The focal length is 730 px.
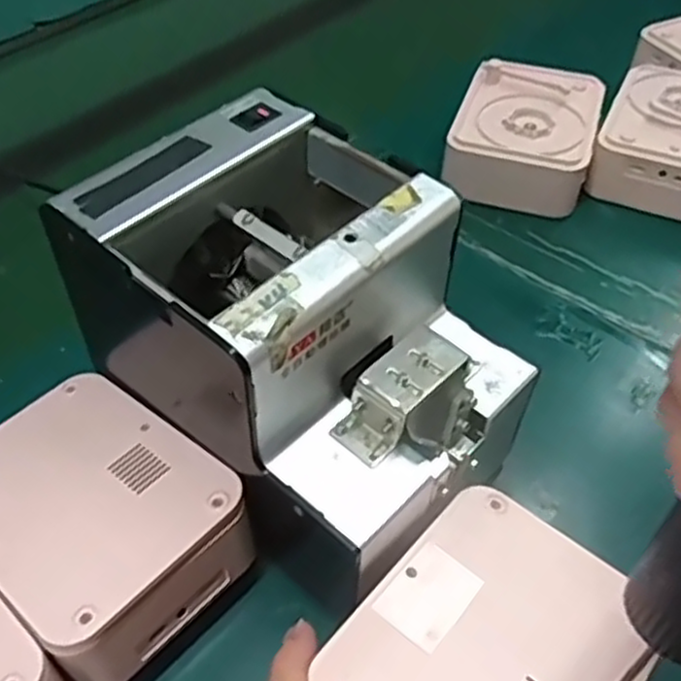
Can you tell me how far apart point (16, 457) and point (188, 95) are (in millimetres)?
414

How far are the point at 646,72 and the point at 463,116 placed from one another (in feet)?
0.513

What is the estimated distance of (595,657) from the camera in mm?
274

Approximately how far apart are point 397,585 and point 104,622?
11.5 centimetres

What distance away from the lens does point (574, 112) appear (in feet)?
1.779

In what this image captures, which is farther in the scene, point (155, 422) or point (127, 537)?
point (155, 422)

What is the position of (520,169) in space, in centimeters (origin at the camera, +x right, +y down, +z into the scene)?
(12.2, -11.6, 51.1)

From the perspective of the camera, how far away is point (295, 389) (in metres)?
0.312

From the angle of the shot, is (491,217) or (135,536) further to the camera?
(491,217)

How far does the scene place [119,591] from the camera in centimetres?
27.5

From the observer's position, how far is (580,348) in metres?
0.449

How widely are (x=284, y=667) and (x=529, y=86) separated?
455 mm

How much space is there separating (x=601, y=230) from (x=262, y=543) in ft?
1.101

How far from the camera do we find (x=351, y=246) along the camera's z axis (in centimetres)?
28.5

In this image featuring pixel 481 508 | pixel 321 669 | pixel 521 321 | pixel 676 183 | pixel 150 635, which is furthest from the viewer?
pixel 676 183

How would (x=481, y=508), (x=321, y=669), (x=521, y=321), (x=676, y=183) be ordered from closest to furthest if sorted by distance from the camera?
1. (x=321, y=669)
2. (x=481, y=508)
3. (x=521, y=321)
4. (x=676, y=183)

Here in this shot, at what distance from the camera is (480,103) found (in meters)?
0.551

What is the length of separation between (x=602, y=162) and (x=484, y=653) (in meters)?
0.372

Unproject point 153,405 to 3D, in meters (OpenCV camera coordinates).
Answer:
(-0.090, 0.031, 0.346)

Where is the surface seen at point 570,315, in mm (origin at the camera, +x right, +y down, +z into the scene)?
(143, -15, 465)

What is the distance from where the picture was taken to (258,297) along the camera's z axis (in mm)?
265

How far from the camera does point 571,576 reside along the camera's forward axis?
0.978 ft

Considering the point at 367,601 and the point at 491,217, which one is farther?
the point at 491,217
